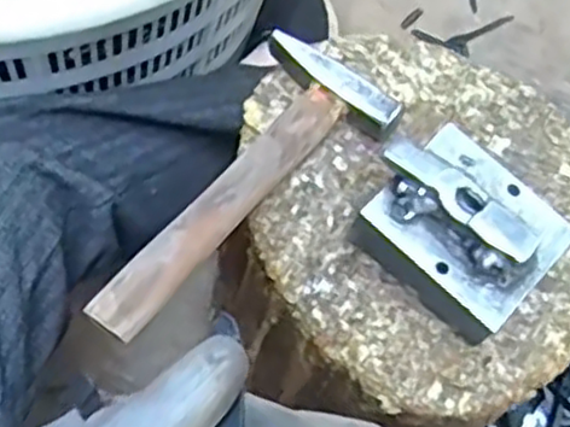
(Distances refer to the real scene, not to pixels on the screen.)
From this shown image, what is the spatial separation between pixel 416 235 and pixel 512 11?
2.136 ft

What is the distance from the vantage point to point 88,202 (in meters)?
0.516

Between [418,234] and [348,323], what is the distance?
62 millimetres

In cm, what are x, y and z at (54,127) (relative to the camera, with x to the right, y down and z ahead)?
(-15.2, -5.7, 53.1)

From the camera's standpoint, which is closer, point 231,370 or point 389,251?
point 231,370

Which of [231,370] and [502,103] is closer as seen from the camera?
[231,370]

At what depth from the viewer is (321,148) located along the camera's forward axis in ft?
1.574

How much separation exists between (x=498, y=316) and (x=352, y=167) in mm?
123

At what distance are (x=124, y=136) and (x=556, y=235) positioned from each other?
304mm

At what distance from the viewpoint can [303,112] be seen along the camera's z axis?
1.535ft

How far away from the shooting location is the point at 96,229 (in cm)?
53.0

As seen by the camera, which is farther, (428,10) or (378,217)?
(428,10)

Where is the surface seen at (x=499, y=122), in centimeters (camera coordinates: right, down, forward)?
(13.3, -5.7, 50.8)

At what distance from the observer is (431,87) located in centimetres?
51.4

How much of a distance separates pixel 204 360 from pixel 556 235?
10.33 inches

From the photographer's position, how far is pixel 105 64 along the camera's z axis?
0.598 meters

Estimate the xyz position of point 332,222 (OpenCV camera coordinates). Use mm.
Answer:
(27, 5, 461)

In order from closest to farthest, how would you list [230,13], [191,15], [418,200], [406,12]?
1. [418,200]
2. [191,15]
3. [230,13]
4. [406,12]

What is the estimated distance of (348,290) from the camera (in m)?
0.446

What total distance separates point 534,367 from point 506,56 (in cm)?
59.8

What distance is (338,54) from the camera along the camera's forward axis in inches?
20.38

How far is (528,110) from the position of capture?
516 millimetres

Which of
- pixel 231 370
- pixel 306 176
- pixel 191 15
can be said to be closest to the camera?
pixel 231 370
